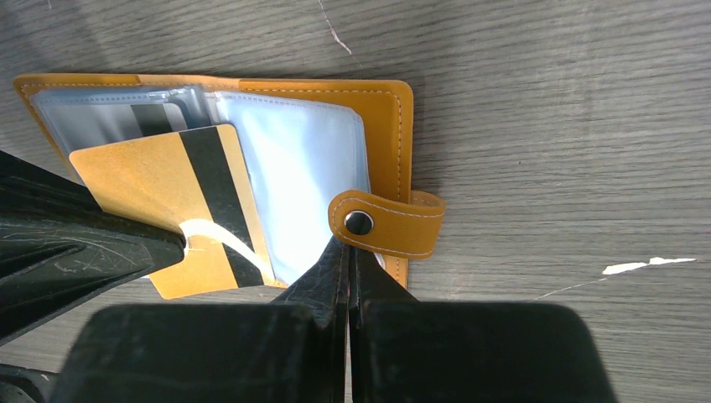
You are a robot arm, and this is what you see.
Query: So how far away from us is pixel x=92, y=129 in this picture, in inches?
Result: 5.5
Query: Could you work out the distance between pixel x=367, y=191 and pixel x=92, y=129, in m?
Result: 0.111
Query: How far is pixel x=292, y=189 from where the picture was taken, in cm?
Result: 14.3
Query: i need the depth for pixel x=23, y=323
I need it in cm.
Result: 12.7
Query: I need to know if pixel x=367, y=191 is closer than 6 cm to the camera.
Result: nope
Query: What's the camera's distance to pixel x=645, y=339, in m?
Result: 0.145
